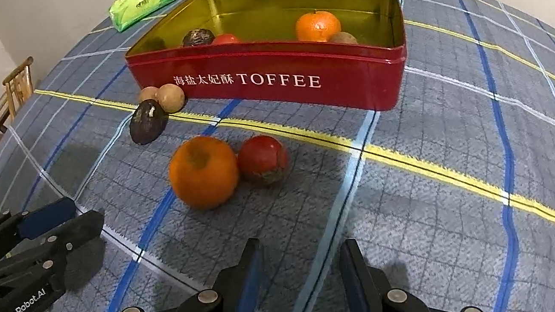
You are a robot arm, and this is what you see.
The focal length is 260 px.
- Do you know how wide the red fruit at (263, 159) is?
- The red fruit at (263, 159): about 2.9 centimeters.
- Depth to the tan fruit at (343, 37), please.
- I'd estimate 19.5 centimeters.
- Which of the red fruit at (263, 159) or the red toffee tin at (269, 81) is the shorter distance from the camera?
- I'd say the red fruit.
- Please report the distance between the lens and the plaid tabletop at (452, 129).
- Approximately 16.4 centimeters.
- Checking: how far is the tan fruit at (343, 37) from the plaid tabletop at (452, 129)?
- Approximately 11.4 centimeters.
